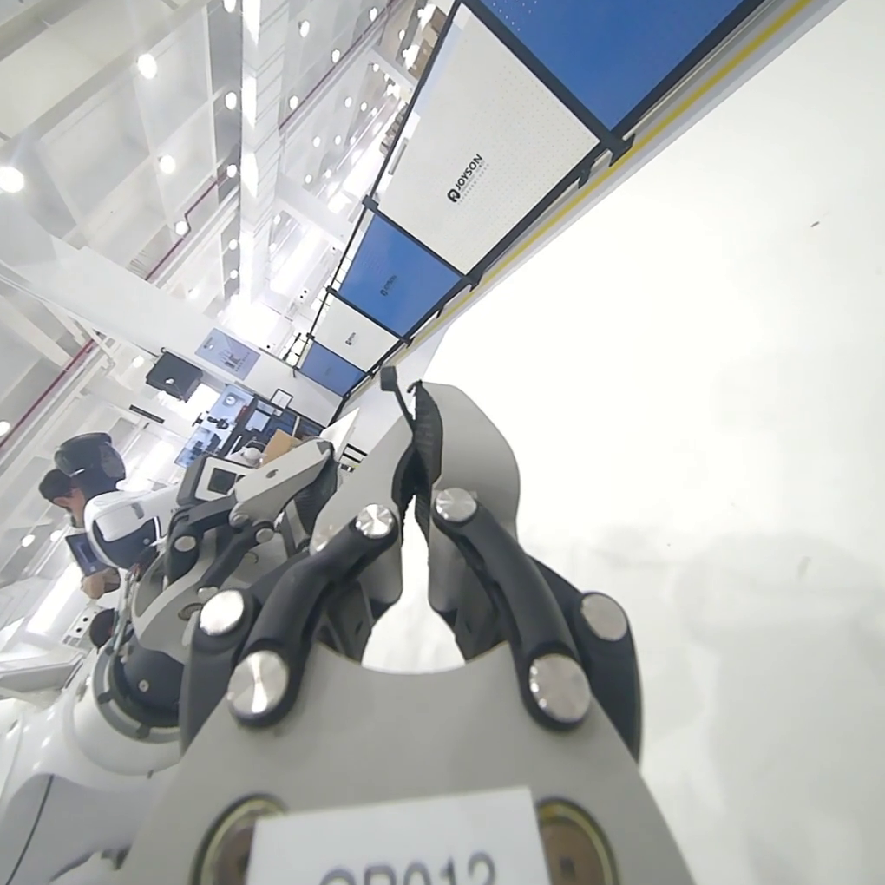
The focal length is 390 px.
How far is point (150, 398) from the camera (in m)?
5.26
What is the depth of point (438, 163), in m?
2.47
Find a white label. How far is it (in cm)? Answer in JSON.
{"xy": [475, 844], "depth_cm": 4.5}
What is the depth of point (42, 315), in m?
4.46
